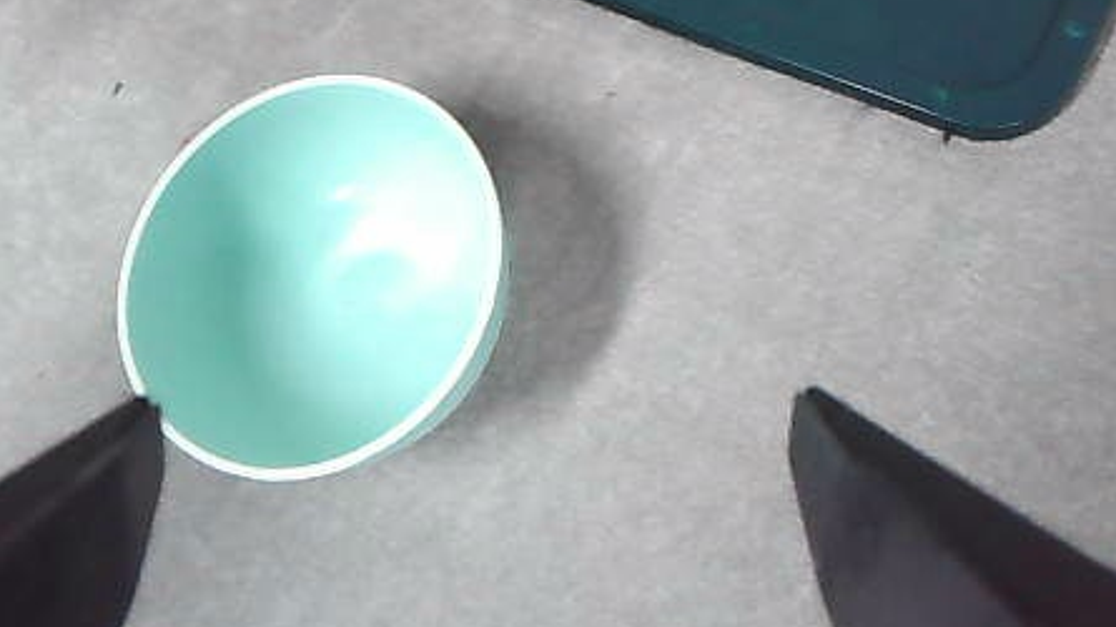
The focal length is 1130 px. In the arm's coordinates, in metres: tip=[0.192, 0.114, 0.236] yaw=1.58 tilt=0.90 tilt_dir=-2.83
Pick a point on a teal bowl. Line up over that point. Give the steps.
Teal bowl: pixel (314, 279)
Spot straight below the gripper: (755, 619)
Gap right in the image ≈ -0.129 m
Gap up in the image ≈ 0.104 m
Image right, in the arm's axes = (cos(yaw), sin(yaw)) = (cos(1.58), sin(1.58)) = (-0.009, 1.000)
Image up, in the arm's axes = (-sin(yaw), cos(yaw)) = (-1.000, -0.009)
Move = gap right * image right + gap up * image up = -0.129 * (-0.009, 1.000) + 0.104 * (-1.000, -0.009) = (-0.103, -0.130) m
Goal = tip + move = (0.192, 0.114) + (-0.103, -0.130) = (0.089, -0.016) m
Distance to move = sqrt((-0.103)^2 + (-0.130)^2) = 0.166 m
Lined up already (within 0.02 m)? 0.166 >= 0.02, so no
